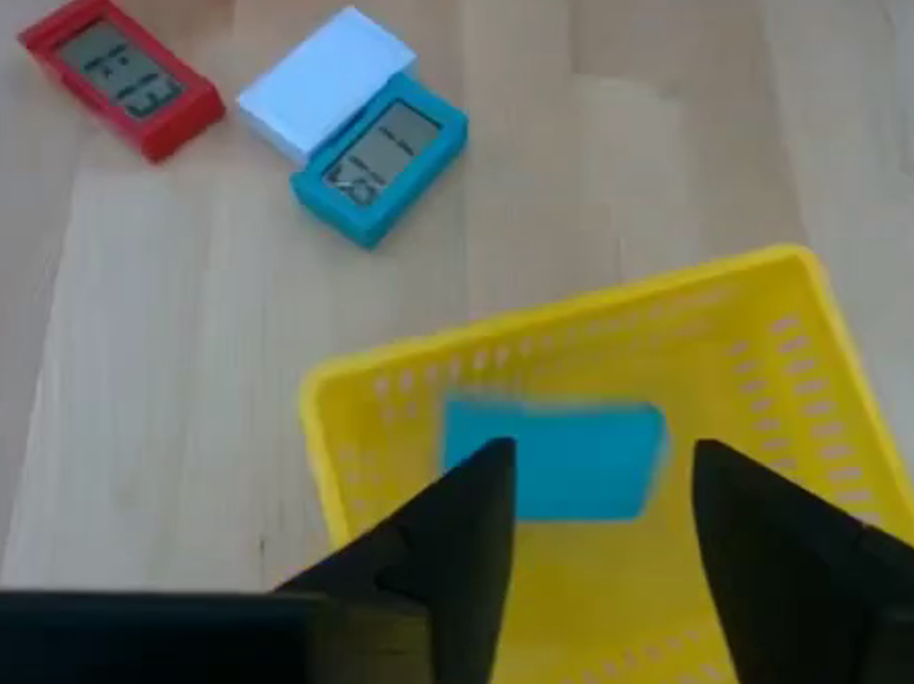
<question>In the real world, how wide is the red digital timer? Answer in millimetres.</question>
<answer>35 mm</answer>
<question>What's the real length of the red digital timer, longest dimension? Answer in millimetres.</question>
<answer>65 mm</answer>
